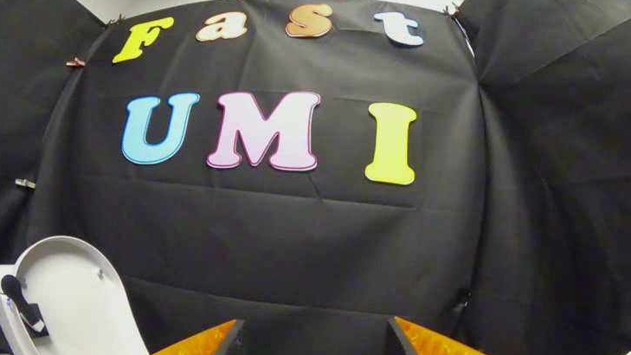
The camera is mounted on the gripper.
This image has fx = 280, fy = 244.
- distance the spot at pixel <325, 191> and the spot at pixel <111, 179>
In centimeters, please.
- Approx. 82.2 centimeters
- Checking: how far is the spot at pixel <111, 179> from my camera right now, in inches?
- Approx. 35.3 inches
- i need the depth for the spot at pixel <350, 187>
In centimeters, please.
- Approx. 85.9 centimeters
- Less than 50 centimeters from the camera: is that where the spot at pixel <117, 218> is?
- No
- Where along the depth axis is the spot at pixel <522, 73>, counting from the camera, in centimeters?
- Approx. 69.8 centimeters
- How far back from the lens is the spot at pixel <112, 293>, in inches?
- Approx. 19.3 inches
